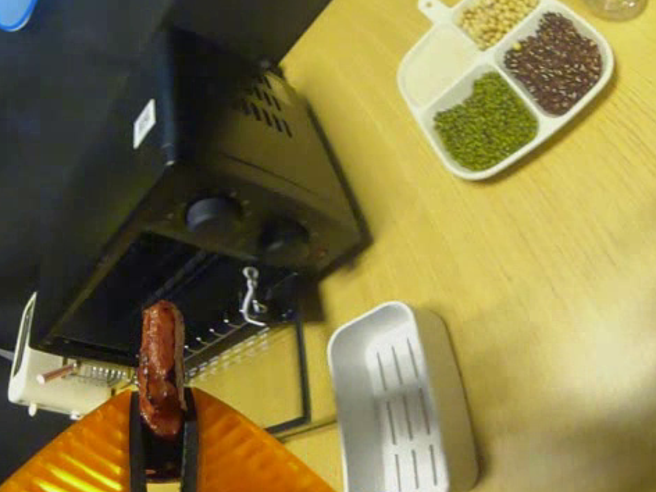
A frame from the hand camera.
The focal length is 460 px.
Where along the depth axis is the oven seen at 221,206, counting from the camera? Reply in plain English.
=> The distance between the camera and the oven seen at 221,206 comes out to 0.280 m.
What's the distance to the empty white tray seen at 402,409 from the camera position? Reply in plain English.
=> The camera is separated from the empty white tray seen at 402,409 by 0.281 m.
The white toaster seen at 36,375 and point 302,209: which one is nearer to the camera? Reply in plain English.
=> In the comparison between the white toaster seen at 36,375 and point 302,209, the closer to the camera is point 302,209.
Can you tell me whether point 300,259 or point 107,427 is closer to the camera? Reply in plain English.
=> Comparing point 300,259 with point 107,427, the nearer to the camera is point 107,427.
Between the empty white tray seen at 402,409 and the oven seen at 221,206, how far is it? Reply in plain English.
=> Going straight from the oven seen at 221,206 to the empty white tray seen at 402,409 covers 0.196 m.
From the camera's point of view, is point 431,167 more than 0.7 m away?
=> no
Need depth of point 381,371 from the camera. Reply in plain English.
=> In this image, the depth of point 381,371 is roughly 0.305 m.
